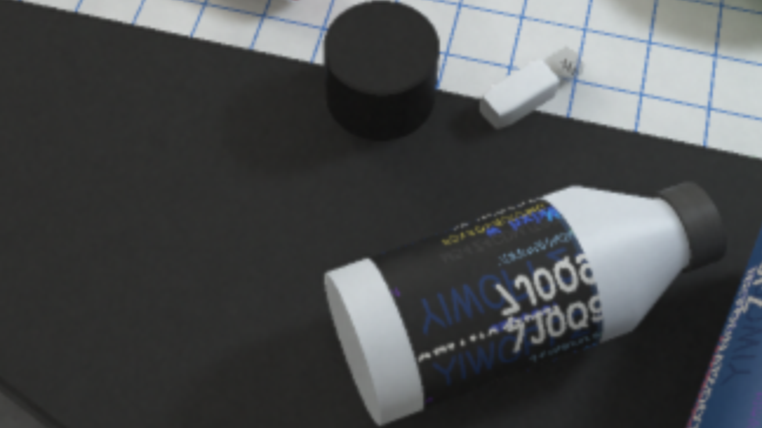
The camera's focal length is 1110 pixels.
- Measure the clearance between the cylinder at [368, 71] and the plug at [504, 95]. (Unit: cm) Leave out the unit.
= 1.8
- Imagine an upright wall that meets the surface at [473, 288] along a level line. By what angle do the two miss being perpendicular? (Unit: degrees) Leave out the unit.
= 9
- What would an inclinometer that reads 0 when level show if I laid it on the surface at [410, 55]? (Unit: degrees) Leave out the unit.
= 0
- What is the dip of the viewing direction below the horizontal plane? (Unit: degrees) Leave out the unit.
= 63
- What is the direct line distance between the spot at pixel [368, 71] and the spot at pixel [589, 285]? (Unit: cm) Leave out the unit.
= 11.9
